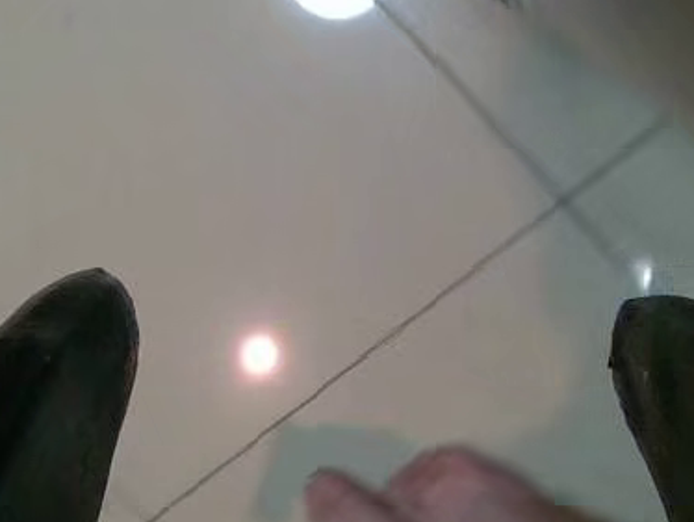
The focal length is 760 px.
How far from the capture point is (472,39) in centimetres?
59.4

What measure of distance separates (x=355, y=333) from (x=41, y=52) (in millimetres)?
369

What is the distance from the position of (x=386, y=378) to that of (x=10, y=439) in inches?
25.36

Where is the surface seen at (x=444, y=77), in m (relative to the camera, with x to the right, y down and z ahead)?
(0.078, -0.148, 0.606)

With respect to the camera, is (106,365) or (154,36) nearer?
(106,365)

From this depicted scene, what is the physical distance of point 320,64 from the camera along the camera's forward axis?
613 mm

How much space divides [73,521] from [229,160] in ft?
1.908

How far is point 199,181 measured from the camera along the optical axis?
2.147 feet

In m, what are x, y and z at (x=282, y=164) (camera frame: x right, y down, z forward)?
(-0.055, -0.082, 0.642)

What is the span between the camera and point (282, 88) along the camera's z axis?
0.622m

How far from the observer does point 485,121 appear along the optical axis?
0.617m

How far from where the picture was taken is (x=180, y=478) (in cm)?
78.0

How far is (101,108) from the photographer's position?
65.1 cm

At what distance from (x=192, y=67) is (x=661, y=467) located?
0.594m

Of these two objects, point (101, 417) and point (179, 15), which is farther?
point (179, 15)

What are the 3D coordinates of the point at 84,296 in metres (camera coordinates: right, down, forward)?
(-0.031, 0.004, 0.088)

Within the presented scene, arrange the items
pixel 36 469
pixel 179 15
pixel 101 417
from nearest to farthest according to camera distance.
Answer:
1. pixel 36 469
2. pixel 101 417
3. pixel 179 15

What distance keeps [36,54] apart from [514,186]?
1.386 ft

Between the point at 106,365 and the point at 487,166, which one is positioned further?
the point at 487,166

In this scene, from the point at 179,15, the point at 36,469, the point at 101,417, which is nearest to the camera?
the point at 36,469

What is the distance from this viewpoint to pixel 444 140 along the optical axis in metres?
0.623

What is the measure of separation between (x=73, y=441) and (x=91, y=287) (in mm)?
21

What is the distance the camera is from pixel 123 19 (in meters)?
0.625
